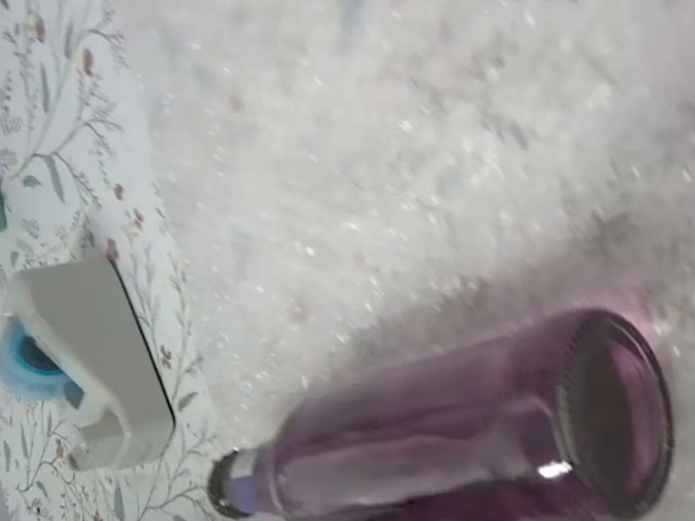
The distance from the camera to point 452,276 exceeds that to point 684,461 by 2.7 inches.
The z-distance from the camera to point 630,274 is 7.0 inches.
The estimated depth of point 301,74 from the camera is 11.6 inches.
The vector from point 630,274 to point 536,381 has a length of 1.9 inches.
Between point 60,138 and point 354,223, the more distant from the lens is point 60,138.
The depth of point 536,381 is 6.1 inches.
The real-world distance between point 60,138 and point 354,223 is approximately 12.0 inches.
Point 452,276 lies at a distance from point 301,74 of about 4.3 inches.
